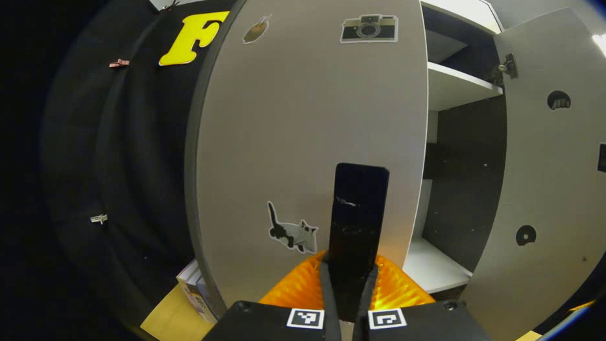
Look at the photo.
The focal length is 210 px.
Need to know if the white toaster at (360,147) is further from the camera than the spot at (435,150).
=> not in view
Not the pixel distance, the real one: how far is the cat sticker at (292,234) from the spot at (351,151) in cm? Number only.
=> 8.6
